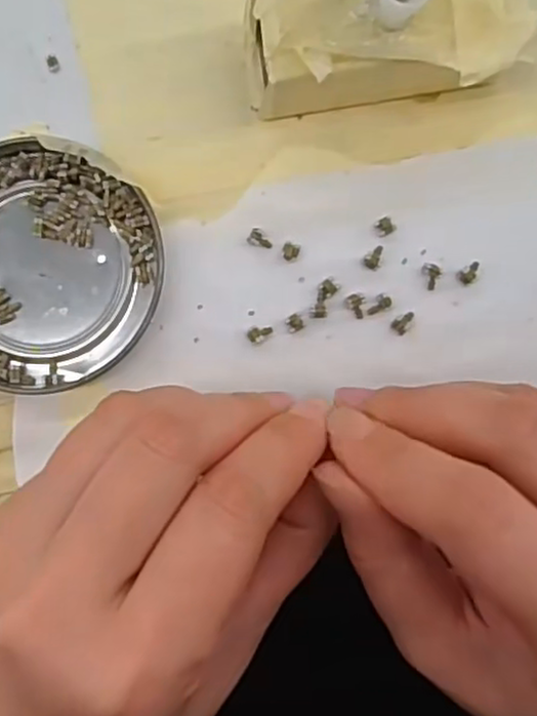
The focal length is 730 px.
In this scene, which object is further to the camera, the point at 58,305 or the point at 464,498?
the point at 58,305

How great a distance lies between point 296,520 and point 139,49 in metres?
0.161

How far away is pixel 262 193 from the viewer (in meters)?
0.236

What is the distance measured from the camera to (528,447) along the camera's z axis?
0.530 ft

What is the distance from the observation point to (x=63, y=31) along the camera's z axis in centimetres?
23.4

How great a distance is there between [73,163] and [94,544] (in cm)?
13.1

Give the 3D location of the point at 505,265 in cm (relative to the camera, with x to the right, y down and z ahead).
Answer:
(7.7, -3.1, 24.1)

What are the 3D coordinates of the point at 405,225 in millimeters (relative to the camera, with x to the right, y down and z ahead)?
(45, -44, 239)

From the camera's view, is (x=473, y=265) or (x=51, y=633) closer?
(x=51, y=633)

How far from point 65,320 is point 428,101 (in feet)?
0.459

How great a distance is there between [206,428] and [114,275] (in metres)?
0.090

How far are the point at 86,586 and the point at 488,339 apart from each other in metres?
0.151

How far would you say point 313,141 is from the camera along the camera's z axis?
239 millimetres

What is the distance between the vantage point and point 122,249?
0.764ft

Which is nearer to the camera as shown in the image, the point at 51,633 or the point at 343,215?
the point at 51,633

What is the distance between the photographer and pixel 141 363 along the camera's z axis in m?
0.232

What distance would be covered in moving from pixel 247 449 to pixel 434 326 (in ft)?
0.319

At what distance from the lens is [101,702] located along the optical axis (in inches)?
5.50

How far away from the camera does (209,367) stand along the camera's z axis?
0.235 metres

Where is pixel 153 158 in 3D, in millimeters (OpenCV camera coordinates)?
(-38, -66, 236)

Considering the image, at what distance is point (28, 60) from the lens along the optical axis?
0.766ft
